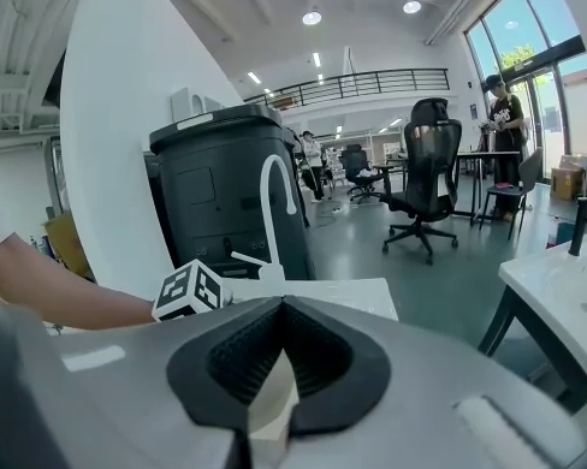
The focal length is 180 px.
(1) Which one is closer to the lens, the surface at (253, 296) or the surface at (184, 52), in this image? Return JSON.
Solution: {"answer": "surface at (253, 296)"}
(2) Which one is closer to the lens, the surface at (181, 88) or the surface at (361, 71), in this image? Return JSON.
Solution: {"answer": "surface at (181, 88)"}
(3) Which one is closer to the lens, the surface at (220, 140) or the surface at (372, 290), in this image? Return JSON.
Solution: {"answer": "surface at (372, 290)"}
(4) What's the z-distance of the surface at (430, 63) from the camera, in cm? Return JSON.
Solution: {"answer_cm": 331}
(5) Find the distance between the surface at (220, 140) and the surface at (372, 290). Answer in cm. Return JSON.
Solution: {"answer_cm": 63}
(6) How far is it from the surface at (253, 296) over to the surface at (181, 88), in cm? Return JSON.
Solution: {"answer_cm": 231}
